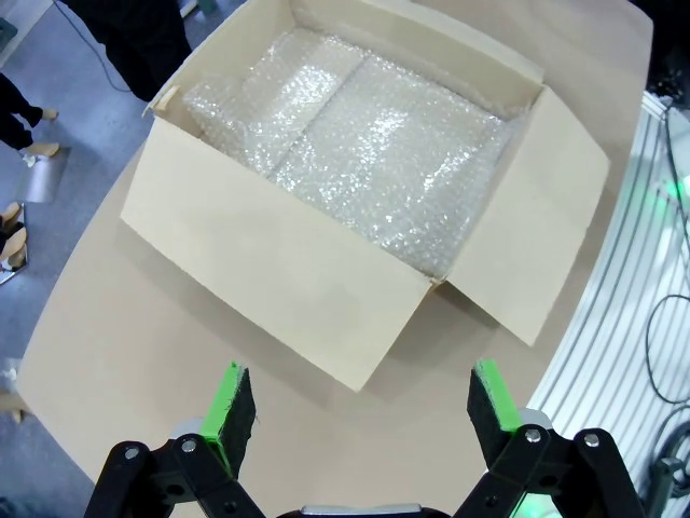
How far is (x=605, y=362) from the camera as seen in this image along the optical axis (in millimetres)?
526

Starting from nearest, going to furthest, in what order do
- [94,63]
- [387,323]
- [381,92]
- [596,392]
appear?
1. [387,323]
2. [381,92]
3. [596,392]
4. [94,63]

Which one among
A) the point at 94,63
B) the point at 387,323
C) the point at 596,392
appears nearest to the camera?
the point at 387,323

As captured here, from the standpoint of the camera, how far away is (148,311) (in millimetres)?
441

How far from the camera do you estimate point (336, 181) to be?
44.8cm

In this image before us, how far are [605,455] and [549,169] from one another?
33.6 cm

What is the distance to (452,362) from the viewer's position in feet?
1.344

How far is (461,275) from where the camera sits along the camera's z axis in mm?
316

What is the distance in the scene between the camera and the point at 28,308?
4.698 ft

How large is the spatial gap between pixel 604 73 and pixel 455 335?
0.487 m

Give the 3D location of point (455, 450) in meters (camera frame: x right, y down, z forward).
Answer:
(0.123, 0.206, 0.390)

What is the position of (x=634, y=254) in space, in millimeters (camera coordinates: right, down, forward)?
(514, -19, 559)

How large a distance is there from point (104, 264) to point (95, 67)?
198.6 cm

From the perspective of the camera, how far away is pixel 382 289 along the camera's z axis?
1.102 feet

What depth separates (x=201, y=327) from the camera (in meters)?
0.433

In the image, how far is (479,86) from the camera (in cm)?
42.3

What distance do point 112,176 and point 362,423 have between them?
1.644m

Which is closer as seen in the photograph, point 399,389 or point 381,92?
point 399,389

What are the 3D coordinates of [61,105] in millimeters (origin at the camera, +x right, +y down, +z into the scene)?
(-1595, -900, 1662)

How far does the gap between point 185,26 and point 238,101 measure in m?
1.629

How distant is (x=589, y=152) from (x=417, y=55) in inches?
9.36

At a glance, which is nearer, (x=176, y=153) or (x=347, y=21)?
(x=176, y=153)

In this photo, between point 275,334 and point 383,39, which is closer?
point 275,334
